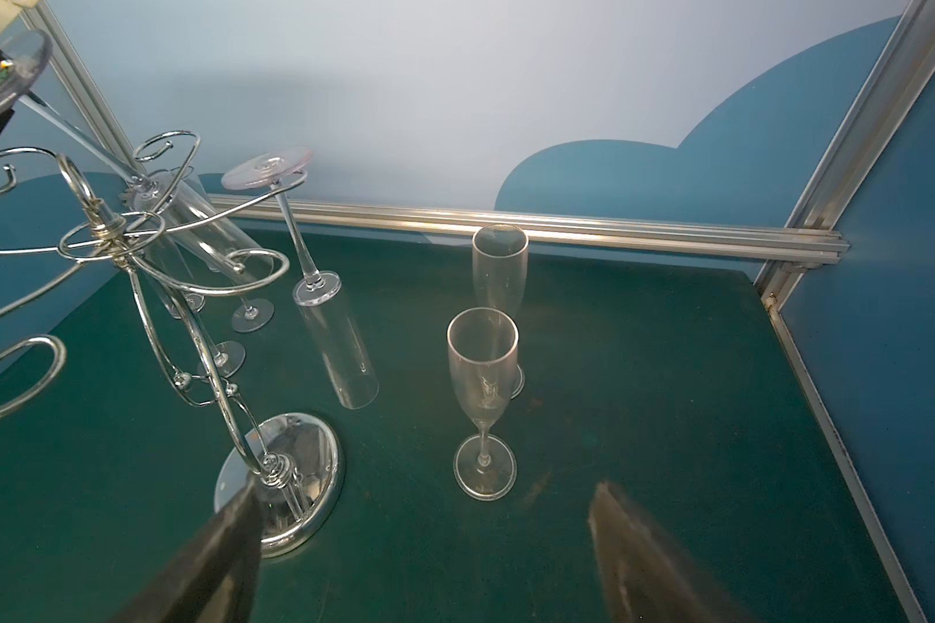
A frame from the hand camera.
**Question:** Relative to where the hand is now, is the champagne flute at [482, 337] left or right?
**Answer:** right

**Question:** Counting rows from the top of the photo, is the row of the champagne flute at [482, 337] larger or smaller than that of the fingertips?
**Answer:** smaller

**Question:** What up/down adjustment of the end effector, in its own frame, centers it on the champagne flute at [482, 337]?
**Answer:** down 3.8 inches

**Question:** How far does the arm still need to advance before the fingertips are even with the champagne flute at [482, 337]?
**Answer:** 8.0 inches

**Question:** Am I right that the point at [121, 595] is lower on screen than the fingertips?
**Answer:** yes

